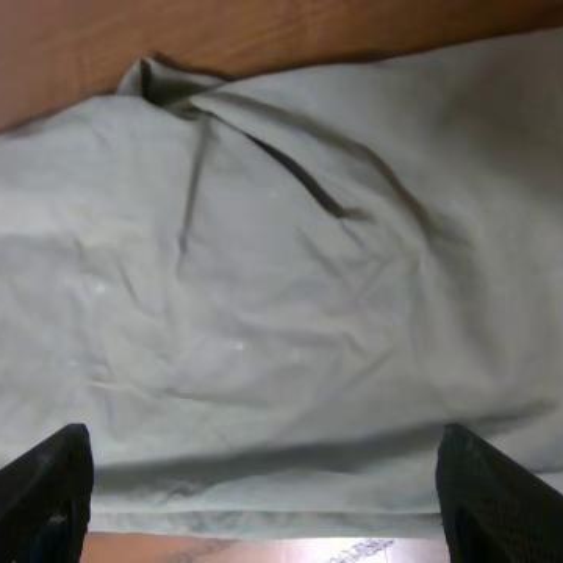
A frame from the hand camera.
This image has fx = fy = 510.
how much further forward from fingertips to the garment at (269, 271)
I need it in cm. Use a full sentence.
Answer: The garment lies ahead of the gripper tips, along the gripper axis, by 17.0 cm.
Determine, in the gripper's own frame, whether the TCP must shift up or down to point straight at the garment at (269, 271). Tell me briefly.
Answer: Shift down.
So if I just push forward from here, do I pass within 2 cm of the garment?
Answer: no
